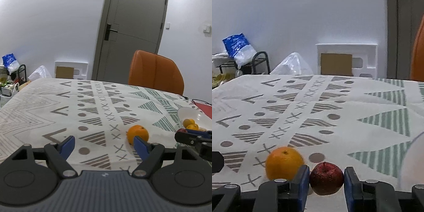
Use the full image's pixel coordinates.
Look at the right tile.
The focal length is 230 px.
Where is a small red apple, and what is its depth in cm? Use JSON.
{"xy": [326, 178], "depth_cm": 12.0}
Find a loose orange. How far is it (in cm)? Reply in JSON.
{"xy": [284, 163], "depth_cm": 21.5}
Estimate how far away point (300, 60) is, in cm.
167.0
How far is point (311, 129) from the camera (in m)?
0.308
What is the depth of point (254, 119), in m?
0.351
